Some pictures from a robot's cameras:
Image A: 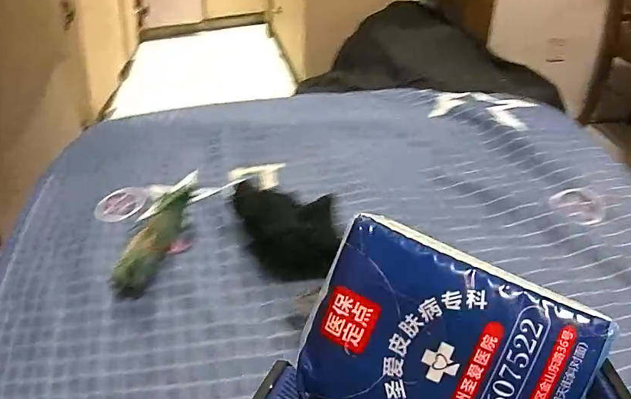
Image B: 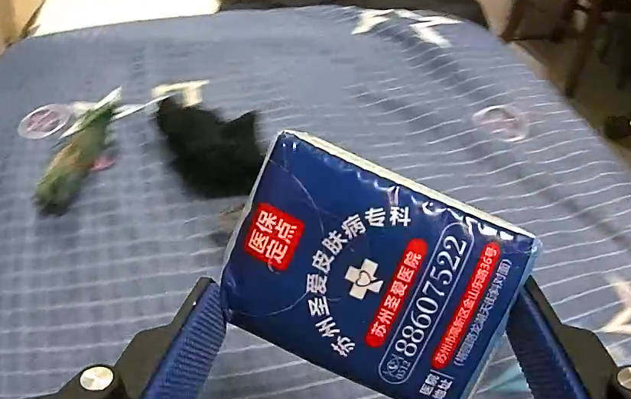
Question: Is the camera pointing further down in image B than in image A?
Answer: yes

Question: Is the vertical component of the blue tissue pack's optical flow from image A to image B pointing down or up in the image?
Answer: up

